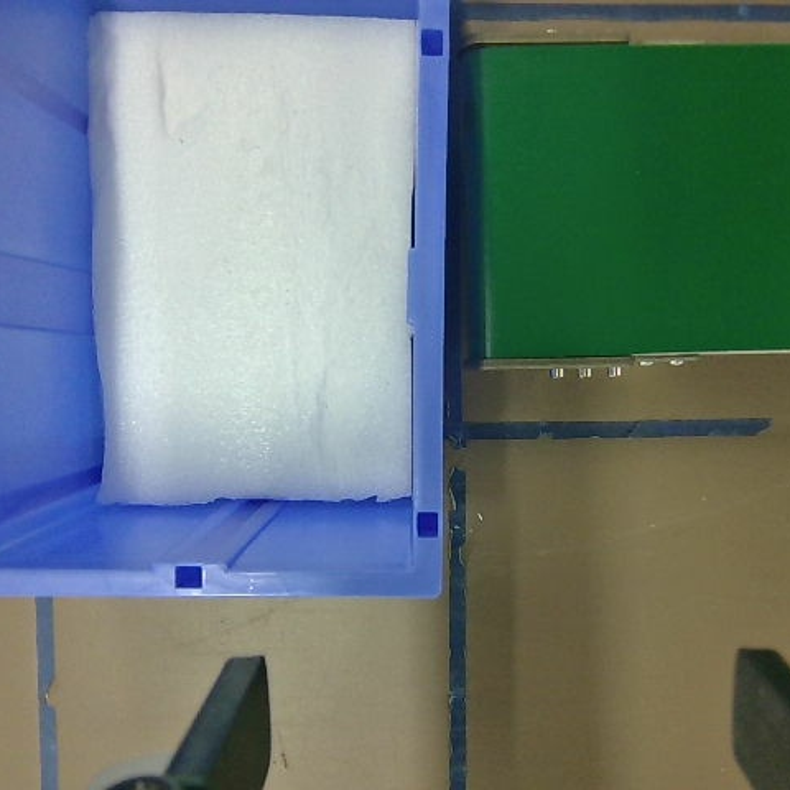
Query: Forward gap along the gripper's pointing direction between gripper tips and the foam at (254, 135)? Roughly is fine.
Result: Around 10 inches
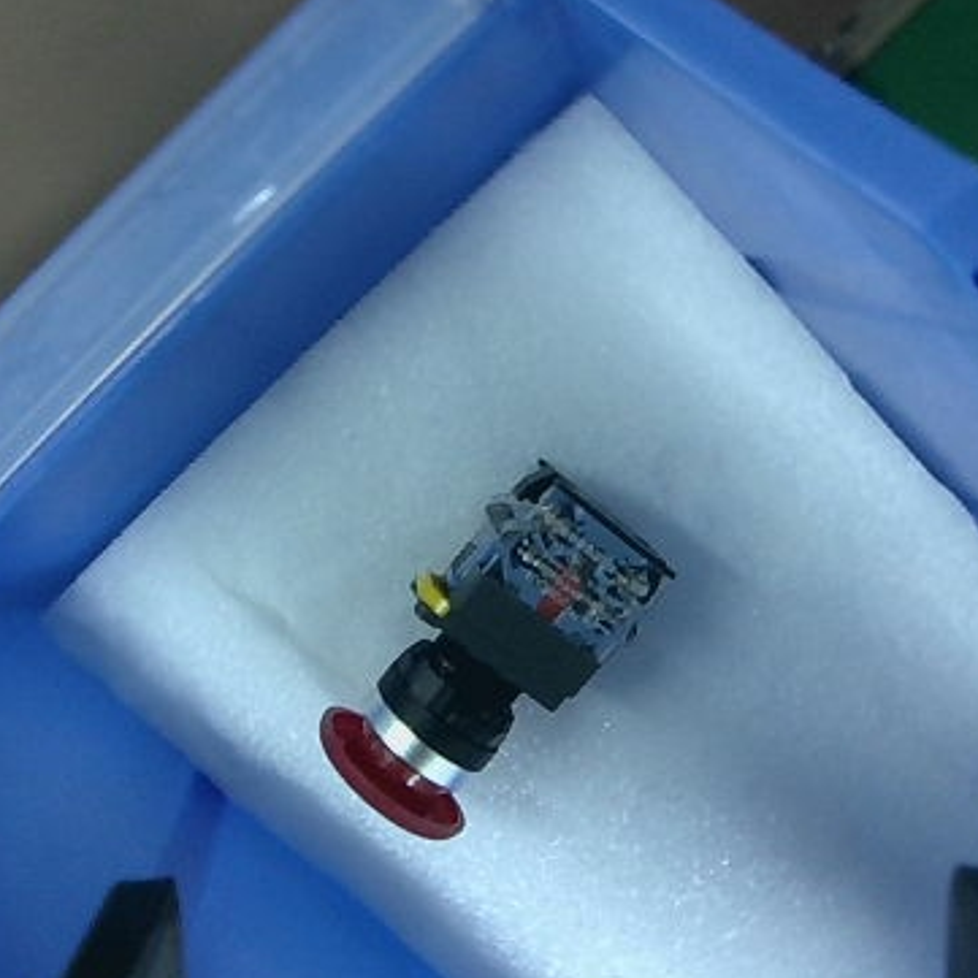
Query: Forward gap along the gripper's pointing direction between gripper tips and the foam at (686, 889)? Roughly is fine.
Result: Around 5 inches
